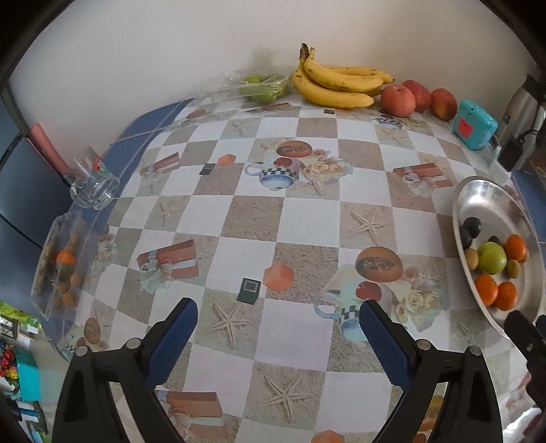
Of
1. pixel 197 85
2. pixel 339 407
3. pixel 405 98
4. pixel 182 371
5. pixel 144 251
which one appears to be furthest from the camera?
pixel 197 85

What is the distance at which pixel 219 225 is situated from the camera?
0.247 meters

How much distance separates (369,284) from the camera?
0.190 m

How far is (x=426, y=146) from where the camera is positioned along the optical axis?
26.8 centimetres

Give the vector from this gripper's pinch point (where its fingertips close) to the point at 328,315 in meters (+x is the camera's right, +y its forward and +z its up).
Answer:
(0.048, 0.051, -0.036)

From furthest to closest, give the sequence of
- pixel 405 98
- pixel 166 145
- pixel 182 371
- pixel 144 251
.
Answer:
1. pixel 166 145
2. pixel 405 98
3. pixel 144 251
4. pixel 182 371

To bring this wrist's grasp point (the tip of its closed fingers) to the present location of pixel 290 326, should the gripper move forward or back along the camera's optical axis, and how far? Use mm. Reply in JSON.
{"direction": "forward", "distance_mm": 52}

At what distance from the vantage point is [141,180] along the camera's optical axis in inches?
12.73

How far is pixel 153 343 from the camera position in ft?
0.219

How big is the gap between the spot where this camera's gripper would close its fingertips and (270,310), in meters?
0.070

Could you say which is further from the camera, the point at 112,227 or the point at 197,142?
the point at 197,142

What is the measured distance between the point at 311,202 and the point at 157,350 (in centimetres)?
21.9

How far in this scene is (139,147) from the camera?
1.300 feet

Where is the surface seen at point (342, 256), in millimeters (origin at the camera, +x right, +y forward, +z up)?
(68, 209, -17)

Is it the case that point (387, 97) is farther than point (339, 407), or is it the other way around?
point (387, 97)

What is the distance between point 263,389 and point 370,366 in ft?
0.330

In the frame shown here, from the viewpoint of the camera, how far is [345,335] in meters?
0.170

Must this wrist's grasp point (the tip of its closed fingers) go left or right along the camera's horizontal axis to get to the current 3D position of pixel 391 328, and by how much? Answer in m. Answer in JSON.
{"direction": "right", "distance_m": 0.052}

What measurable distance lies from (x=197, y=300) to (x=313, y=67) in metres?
0.444

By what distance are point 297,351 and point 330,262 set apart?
0.094 meters

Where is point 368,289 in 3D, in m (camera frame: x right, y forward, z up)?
(0.089, 0.187, -0.049)

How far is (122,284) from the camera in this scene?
227mm

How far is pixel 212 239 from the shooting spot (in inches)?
9.41

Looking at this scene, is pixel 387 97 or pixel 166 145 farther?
pixel 166 145

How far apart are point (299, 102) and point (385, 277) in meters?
0.378

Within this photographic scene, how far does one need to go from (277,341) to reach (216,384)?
77 millimetres

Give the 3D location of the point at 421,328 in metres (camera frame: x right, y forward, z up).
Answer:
(0.145, 0.158, -0.088)
